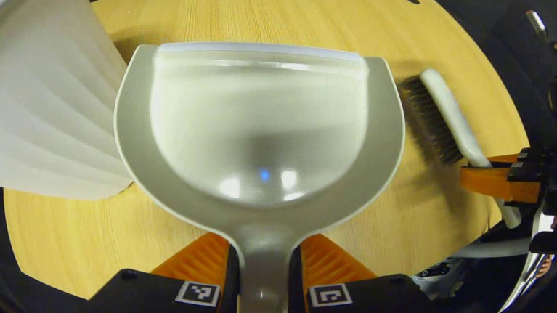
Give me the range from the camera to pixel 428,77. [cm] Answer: ~19.7 centimeters.
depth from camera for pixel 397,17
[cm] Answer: ~31.4 centimeters.
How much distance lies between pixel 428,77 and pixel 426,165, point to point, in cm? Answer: ~11.6 centimeters.
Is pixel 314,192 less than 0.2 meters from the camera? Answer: Yes.
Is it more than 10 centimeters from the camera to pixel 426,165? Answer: Yes.
